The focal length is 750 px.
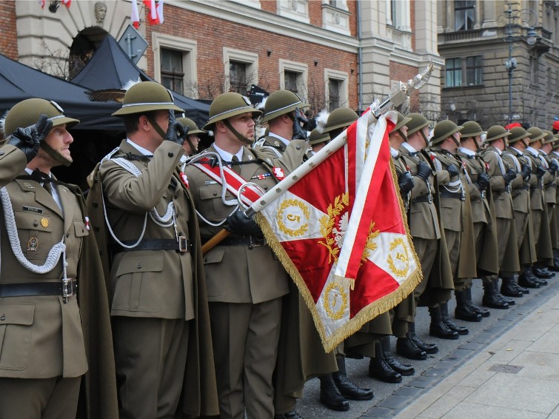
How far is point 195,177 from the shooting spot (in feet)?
14.8

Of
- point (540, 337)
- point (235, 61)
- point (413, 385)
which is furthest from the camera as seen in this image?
point (235, 61)

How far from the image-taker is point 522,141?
407 inches

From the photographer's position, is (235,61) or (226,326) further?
(235,61)

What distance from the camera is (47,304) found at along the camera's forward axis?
332 centimetres

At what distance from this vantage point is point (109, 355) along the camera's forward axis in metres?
3.76

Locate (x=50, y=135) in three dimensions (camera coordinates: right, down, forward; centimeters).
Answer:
(-106, -34, 347)

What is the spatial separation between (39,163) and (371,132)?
1.89 m

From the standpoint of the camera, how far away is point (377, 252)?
4241 millimetres

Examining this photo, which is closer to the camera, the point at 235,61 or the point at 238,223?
the point at 238,223

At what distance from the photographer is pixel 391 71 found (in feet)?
86.0

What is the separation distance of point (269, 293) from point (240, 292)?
0.18 meters

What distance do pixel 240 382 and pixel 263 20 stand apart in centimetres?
1671

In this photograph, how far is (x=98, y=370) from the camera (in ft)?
12.4

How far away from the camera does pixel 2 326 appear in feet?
10.4

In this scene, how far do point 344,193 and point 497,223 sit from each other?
200 inches

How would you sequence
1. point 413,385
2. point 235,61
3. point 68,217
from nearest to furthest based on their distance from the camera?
point 68,217
point 413,385
point 235,61

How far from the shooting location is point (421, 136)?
684 cm

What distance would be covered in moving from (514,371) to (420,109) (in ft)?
68.0

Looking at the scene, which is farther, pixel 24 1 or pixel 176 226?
pixel 24 1

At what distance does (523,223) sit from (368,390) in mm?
4773

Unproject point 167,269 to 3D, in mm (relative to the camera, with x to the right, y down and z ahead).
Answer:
(-598, 319, 4017)

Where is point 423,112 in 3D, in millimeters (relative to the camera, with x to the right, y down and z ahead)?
(4970, -3352, 25852)
